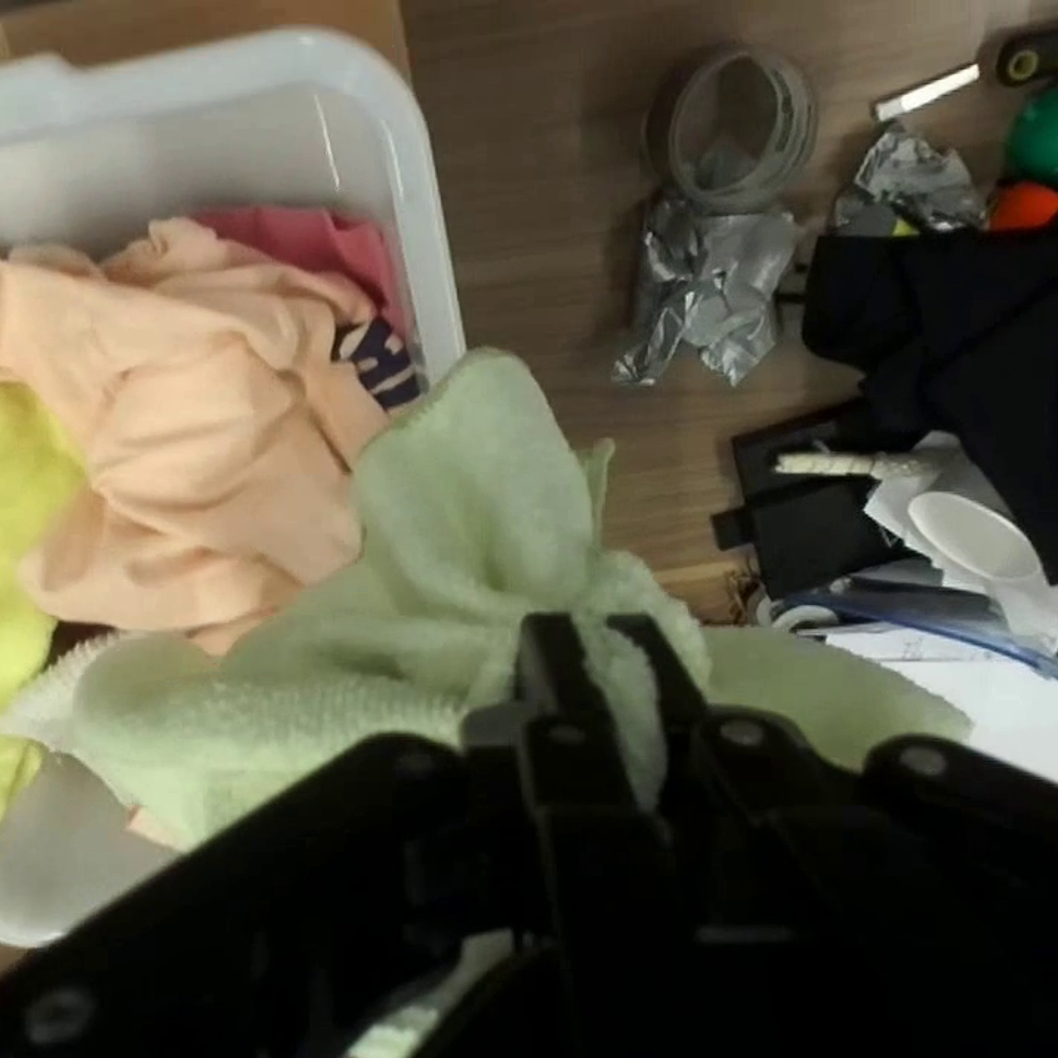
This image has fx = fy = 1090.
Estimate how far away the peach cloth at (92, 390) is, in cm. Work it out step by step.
Actual size: about 13.0 cm
Edges: (91, 621), (93, 262)
Apparent size = sqrt((93 - 91)^2 + (621 - 262)^2) = 359 px
Depth = focal length * actual size / apparent size = 1090 * 13.0 / 359 = 39.5 cm
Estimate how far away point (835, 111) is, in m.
0.659
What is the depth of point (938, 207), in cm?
67.9
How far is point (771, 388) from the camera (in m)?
0.764
